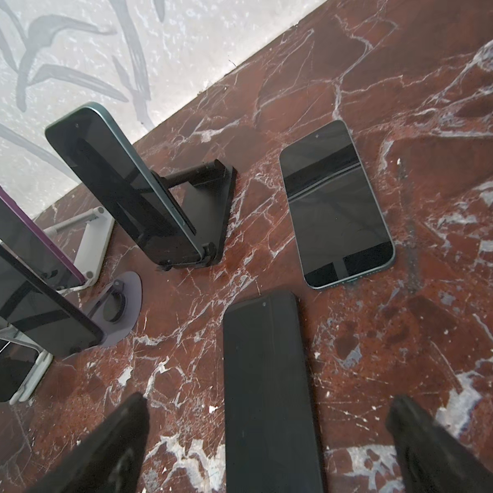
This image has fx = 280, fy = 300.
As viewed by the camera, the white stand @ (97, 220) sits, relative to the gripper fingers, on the left.
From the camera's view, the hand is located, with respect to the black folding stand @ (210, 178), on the right.
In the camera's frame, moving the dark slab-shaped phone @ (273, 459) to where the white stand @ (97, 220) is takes 259 millimetres left, 171 millimetres up and 238 millimetres forward.
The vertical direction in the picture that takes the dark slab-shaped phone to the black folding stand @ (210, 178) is up.
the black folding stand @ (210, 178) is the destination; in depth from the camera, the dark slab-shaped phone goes farther
